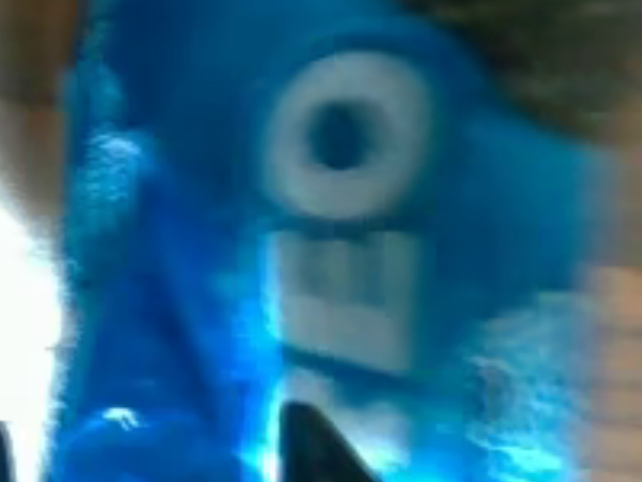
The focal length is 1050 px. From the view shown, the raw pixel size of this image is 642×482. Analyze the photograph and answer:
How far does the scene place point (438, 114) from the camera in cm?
10.7

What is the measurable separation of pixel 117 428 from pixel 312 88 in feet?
0.120

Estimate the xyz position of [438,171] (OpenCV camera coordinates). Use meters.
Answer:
(0.011, -0.007, 0.107)

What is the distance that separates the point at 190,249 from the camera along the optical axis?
9.2 centimetres

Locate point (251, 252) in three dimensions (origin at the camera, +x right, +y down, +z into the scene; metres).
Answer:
(-0.007, 0.001, 0.097)

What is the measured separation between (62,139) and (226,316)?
29mm

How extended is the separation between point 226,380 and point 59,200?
0.100ft

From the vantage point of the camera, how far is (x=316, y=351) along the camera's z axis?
0.332ft

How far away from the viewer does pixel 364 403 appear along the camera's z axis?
10.3cm

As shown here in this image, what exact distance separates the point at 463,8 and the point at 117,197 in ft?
0.141

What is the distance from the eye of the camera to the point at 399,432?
10.5 centimetres

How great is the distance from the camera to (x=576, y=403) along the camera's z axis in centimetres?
13.4

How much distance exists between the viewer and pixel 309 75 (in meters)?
0.101

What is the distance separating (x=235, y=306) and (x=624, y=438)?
6.2cm

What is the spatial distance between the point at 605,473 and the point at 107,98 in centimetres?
8.2

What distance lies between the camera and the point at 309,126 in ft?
0.331

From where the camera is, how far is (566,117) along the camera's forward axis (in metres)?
0.117

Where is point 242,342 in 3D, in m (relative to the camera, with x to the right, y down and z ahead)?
(-0.007, 0.009, 0.095)
